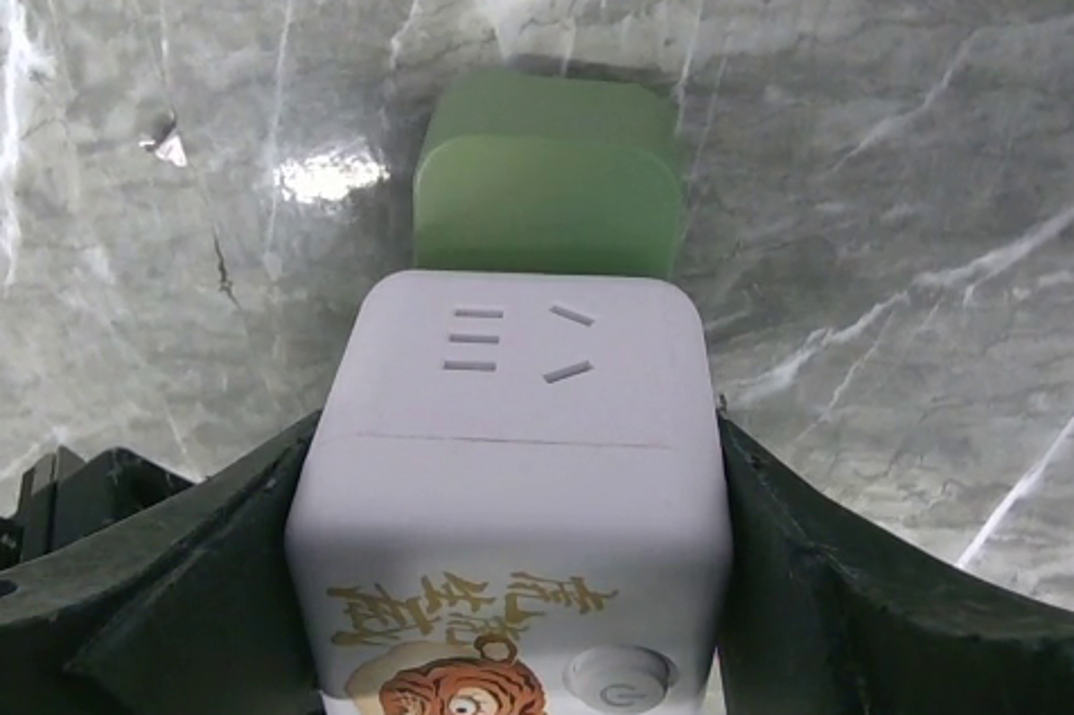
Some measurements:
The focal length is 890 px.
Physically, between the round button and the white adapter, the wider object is the white adapter.
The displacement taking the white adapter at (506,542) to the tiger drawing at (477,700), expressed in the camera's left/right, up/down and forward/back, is 0.5 centimetres left, 2.6 centimetres down and 1.5 centimetres forward.
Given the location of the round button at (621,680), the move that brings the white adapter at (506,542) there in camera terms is 1.5 centimetres right, 2.1 centimetres down and 1.0 centimetres forward.
